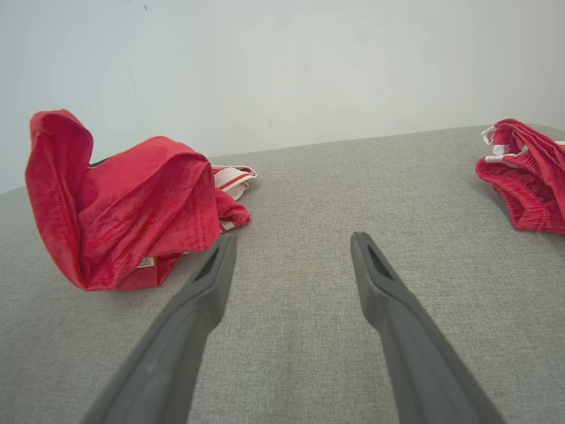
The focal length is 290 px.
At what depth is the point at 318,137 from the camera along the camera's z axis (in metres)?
0.628

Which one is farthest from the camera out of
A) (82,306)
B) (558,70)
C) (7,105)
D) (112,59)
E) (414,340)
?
(7,105)

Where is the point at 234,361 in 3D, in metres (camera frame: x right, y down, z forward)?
(-0.031, 0.098, 0.182)

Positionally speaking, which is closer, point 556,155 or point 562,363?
point 562,363

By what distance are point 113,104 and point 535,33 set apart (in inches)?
32.74

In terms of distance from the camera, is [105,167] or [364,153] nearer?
[105,167]

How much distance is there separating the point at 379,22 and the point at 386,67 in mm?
73

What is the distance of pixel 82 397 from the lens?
188 mm

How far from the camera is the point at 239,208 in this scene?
0.922 feet

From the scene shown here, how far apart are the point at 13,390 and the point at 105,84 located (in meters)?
0.614

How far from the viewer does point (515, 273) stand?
18.7 centimetres

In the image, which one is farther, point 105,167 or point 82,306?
point 82,306

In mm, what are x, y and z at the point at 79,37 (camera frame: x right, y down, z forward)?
(-396, -340, 598)

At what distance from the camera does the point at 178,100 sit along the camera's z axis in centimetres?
63.3

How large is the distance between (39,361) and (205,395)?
142mm

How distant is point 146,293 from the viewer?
241 mm

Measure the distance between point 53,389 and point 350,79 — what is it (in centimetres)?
60.2

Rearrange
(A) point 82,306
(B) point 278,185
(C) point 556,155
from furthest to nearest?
(B) point 278,185
(A) point 82,306
(C) point 556,155

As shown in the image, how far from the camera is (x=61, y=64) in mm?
630

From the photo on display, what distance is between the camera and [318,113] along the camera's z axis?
1.979 ft

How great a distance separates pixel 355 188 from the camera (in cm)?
30.9

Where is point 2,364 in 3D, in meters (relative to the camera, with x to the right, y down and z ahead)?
(-0.219, 0.118, 0.219)

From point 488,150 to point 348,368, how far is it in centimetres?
32.8
